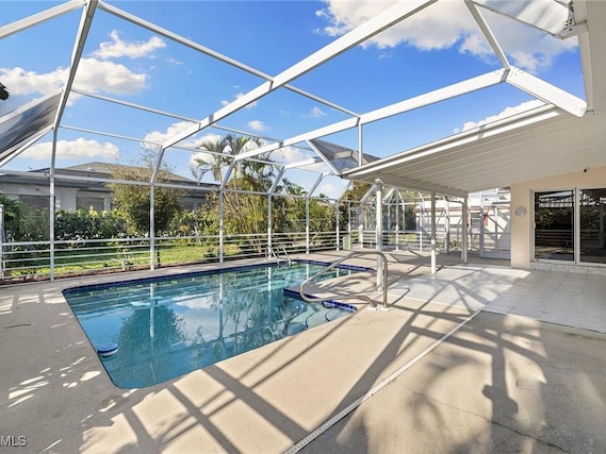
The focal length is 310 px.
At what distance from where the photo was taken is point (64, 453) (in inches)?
75.2

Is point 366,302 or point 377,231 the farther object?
point 377,231

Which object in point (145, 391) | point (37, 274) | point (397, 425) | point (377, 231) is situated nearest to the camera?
point (397, 425)

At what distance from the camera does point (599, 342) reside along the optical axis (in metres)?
3.65

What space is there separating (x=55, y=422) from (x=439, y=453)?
2.69m

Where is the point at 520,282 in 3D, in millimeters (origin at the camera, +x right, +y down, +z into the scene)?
(4827, 1233, 7021)

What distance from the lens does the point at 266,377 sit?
2852mm

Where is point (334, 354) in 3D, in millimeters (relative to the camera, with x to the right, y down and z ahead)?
(343, 1395, 3378)

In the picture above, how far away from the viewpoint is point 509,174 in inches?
327

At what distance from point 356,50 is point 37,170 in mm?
8717

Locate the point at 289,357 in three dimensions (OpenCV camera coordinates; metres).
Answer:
(-0.15, 1.40, 3.28)

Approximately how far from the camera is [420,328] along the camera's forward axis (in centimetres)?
418

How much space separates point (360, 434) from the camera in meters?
2.11

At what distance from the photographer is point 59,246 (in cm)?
913

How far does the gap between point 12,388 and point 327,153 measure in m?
8.07

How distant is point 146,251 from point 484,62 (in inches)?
384

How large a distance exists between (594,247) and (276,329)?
28.0 ft

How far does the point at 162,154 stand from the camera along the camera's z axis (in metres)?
8.38

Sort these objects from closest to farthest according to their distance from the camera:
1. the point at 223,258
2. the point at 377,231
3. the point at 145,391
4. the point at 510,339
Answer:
the point at 145,391 < the point at 510,339 < the point at 377,231 < the point at 223,258

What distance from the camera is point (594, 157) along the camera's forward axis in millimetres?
6964

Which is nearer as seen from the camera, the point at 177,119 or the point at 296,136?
the point at 177,119

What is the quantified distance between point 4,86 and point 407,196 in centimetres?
1394

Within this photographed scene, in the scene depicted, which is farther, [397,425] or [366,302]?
[366,302]
